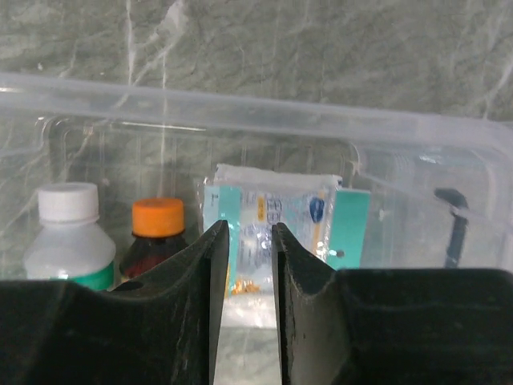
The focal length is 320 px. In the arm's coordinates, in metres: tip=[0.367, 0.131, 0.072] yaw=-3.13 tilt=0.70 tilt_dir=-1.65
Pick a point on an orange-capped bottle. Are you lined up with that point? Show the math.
Orange-capped bottle: pixel (157, 216)
Going straight down, the gripper lands at: (252, 208)
Error right in the image ≈ -0.052 m
Error up in the image ≈ -0.002 m
Image right, in the arm's axes = (cos(yaw), sin(yaw)) = (cos(-3.13), sin(-3.13)) = (-1.000, -0.012)
Image up, in the arm's axes = (-sin(yaw), cos(yaw)) = (0.012, -1.000)
Move = error right * image right + error up * image up = -0.052 * (-1.000, -0.012) + (-0.002) * (0.012, -1.000) = (0.052, 0.003) m
Target = tip + move = (0.367, 0.131) + (0.052, 0.003) = (0.419, 0.134) m
Length of the move = sqrt(0.052^2 + 0.003^2) = 0.052 m
Lined up (within 0.02 m)? 0.052 >= 0.02, so no
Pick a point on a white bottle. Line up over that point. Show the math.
White bottle: pixel (72, 249)
Going straight down, the gripper lands at: (252, 208)
Error right in the image ≈ -0.096 m
Error up in the image ≈ -0.018 m
Image right, in the arm's axes = (cos(yaw), sin(yaw)) = (cos(-3.13), sin(-3.13)) = (-1.000, -0.012)
Image up, in the arm's axes = (-sin(yaw), cos(yaw)) = (0.012, -1.000)
Move = error right * image right + error up * image up = -0.096 * (-1.000, -0.012) + (-0.018) * (0.012, -1.000) = (0.096, 0.019) m
Target = tip + move = (0.367, 0.131) + (0.096, 0.019) = (0.463, 0.150) m
Length of the move = sqrt(0.096^2 + 0.019^2) = 0.098 m
Lined up to begin with (within 0.02 m)? 0.098 >= 0.02, so no
